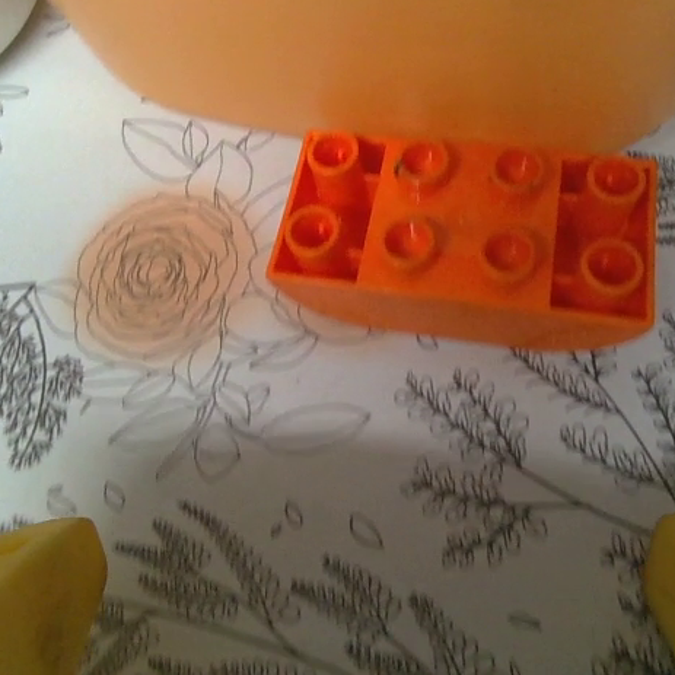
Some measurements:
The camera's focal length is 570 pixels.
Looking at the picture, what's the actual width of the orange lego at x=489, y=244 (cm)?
Roughly 3.5 centimetres.
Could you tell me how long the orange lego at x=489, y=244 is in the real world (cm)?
Roughly 6.1 centimetres.
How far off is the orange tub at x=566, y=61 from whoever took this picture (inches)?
Roughly 3.3 inches.
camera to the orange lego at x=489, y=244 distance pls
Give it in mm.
Roughly 93 millimetres.
